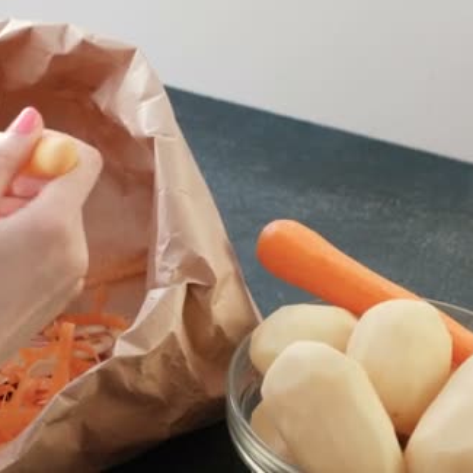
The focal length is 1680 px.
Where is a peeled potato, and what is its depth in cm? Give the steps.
Location: (403, 357)
Edge pixels: (395, 300), (411, 432)
Span in the image = √((411 - 395)² + (432 - 300)²) = 133 px
Real span ≈ 8.5 cm
Depth = focal length · real span / span in the image = 1680 · 8.5 / 133 = 107.4 cm
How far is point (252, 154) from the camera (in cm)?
159.9
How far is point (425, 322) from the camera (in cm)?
108.0
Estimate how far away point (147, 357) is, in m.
1.081
